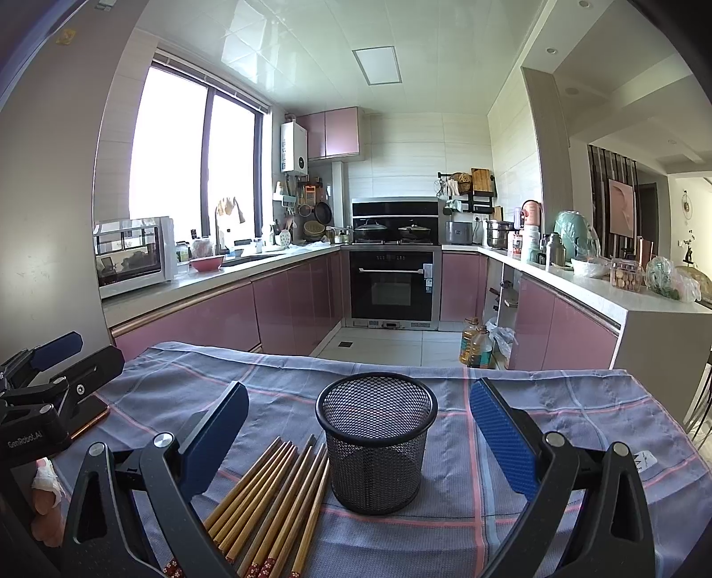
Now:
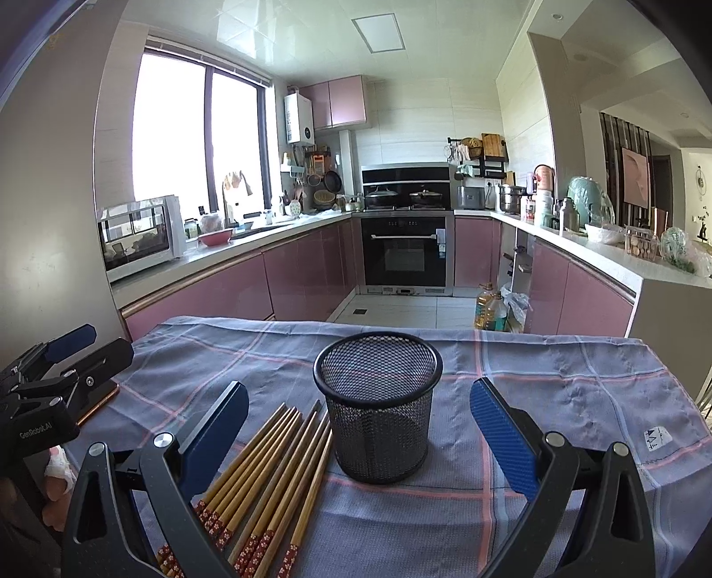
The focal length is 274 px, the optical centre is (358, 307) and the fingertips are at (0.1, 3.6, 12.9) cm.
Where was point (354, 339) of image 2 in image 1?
[353, 379]
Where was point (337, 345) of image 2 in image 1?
[336, 384]
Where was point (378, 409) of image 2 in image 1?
[377, 447]
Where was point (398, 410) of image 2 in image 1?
[395, 447]
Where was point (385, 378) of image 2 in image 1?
[383, 417]
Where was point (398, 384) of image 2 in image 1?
[395, 423]
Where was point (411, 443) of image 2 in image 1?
[406, 477]
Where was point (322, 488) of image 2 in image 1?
[320, 519]
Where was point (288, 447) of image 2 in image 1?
[285, 480]
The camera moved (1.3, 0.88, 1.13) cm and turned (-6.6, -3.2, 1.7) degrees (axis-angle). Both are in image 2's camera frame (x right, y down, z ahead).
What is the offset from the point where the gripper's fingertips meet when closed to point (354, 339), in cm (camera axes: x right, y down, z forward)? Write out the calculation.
Match in image 1: (353, 379)
Lens distortion: small
With the camera's turn undone = (353, 379) rotated by (6.6, 3.2, -1.7) degrees = (370, 346)
Parallax in x = 370 - 354 = 16 px
Pixels from centre = 370 - 358 = 12 px
Depth = (focal length * move right - pixels from centre * move ahead) / parallax = (274 * 1.3 - 12 * 1.13) / 16 = (356.2 - 13.56) / 16 = 342.64 / 16 = 21.4 cm
Right of the camera = (x - centre x) * depth / focal length = (354 - 358) * 21.4 / 274 = -0.3 cm
Down from the camera = (y - centre y) * depth / focal length = (339 - 307) * 21.4 / 274 = 2.5 cm
From the fingertips = (right, down, depth) - fingertips = (-0.3, 2.5, 21.4) - (0.1, 3.6, 12.9) = (-0.4, -1.1, 8.5) cm
Between the fingers? no
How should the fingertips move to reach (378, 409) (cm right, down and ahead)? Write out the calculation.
Match in image 1: (377, 447)
Lens distortion: too large to triangulate
Depth: about 15.2 cm
Right of the camera: about 1.2 cm
Down from the camera: about 6.0 cm
From the fingertips = (right, down, depth) - fingertips = (1.2, 6.0, 15.2) - (0.1, 3.6, 12.9) = (1.1, 2.4, 2.3) cm
Between the fingers? no
